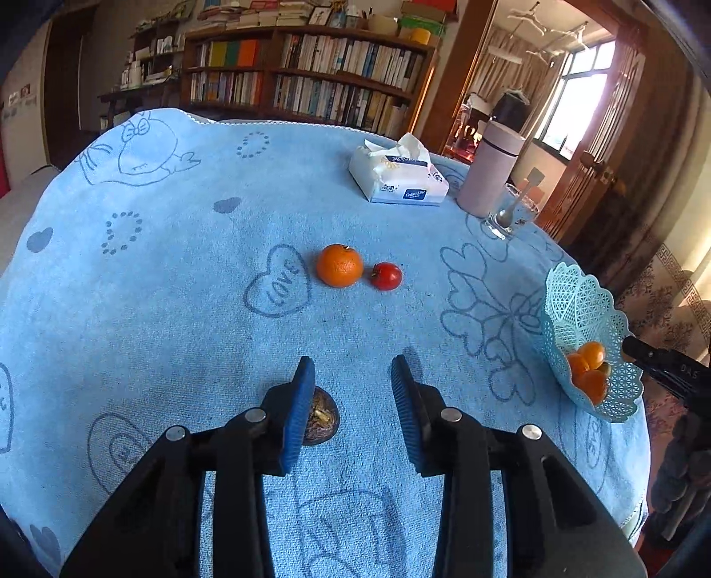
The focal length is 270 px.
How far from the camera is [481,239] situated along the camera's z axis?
356 mm

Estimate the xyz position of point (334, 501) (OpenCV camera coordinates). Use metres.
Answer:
(-0.011, 0.126, 0.130)

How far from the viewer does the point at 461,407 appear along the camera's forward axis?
0.626 feet

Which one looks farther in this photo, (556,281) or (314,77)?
(314,77)

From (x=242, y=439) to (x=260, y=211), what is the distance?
25.7 cm

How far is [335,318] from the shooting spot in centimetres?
21.9

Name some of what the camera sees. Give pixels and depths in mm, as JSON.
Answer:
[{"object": "spoon", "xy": [504, 217], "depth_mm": 375}, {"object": "blue cloth", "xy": [178, 267], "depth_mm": 206}, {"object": "tissue pack", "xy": [398, 180], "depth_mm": 330}, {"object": "pink flask", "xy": [491, 171], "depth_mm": 350}, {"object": "dark brown fruit", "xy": [321, 420], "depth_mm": 123}, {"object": "tomato", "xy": [385, 276], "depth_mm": 241}]

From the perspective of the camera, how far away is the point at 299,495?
12.8 cm

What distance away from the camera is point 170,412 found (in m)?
0.136

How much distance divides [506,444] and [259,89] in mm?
1750

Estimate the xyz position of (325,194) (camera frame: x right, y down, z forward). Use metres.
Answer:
(-0.035, -0.124, 0.326)

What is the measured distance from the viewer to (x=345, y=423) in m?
0.166

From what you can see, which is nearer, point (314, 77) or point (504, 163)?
point (504, 163)

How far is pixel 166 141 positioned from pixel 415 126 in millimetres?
1313

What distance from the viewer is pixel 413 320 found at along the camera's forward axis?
238mm

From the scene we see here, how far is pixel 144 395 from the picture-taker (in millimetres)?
136

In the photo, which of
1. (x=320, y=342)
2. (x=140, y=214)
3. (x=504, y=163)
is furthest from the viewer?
(x=504, y=163)

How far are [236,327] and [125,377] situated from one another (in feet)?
0.319
